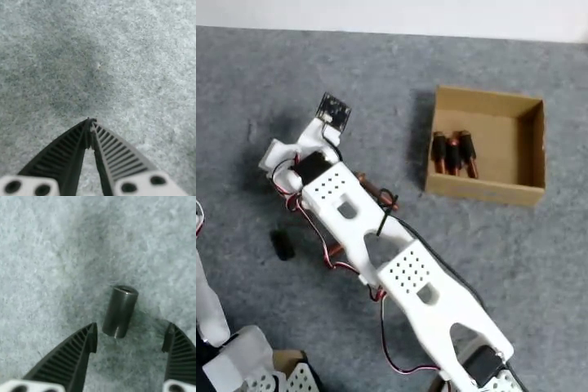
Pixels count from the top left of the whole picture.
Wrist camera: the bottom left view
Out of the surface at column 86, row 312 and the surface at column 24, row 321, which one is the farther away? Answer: Probably the surface at column 24, row 321.
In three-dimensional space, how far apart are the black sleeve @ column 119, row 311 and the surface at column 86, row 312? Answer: I'd say 31 mm.
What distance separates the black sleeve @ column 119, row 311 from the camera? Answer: Roughly 111 mm.
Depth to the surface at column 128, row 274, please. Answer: About 113 mm from the camera.
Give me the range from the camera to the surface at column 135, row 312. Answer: Maybe 112 mm.
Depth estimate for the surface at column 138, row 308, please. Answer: Close to 111 mm.
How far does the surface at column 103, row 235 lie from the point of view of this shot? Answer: I'd say 120 mm.
